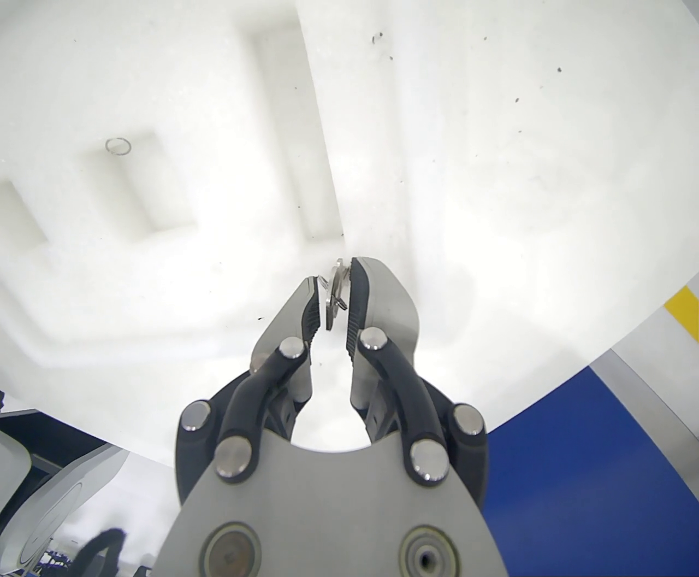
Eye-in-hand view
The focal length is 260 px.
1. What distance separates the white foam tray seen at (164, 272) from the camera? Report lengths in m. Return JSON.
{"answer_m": 0.188}
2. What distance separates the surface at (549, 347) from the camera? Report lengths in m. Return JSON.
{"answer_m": 0.199}
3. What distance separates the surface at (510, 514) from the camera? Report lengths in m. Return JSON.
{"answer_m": 0.248}
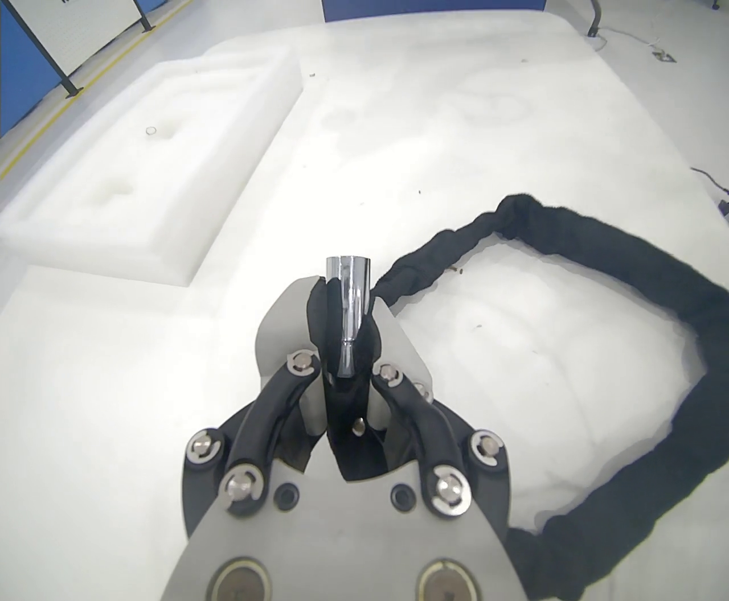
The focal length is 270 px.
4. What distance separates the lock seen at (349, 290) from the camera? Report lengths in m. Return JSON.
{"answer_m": 0.111}
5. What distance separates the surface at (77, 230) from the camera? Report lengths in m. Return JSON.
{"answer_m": 0.194}
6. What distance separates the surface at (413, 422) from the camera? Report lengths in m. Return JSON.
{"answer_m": 0.074}
